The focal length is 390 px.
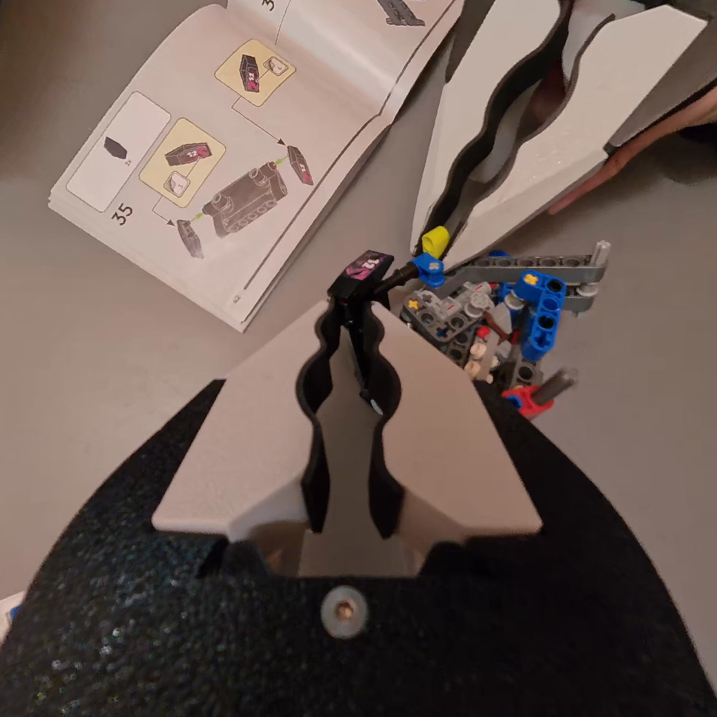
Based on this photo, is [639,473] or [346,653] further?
[639,473]

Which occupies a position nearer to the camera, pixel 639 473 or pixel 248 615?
pixel 248 615

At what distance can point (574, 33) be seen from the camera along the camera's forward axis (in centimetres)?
14.6

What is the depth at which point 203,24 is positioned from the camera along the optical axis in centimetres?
17.7

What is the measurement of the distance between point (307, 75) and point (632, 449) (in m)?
0.251

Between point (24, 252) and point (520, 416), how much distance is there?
0.207 meters

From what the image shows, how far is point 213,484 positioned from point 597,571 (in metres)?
0.064

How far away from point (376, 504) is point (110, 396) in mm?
140

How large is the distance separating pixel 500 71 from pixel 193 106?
0.133m

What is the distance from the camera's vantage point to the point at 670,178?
23.2cm

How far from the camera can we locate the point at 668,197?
0.755ft

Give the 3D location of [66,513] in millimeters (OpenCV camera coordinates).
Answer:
(-118, 62, 155)

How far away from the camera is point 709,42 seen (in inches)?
4.45

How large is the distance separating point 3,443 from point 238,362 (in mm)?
97

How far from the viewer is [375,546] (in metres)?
0.175

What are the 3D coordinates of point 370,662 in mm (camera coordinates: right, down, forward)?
(1, 36, 47)

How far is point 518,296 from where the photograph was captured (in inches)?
5.77

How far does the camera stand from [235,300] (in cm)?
17.5

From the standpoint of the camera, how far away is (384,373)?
10.1 centimetres

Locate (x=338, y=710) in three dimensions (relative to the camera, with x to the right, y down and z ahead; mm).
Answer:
(-2, 38, 43)
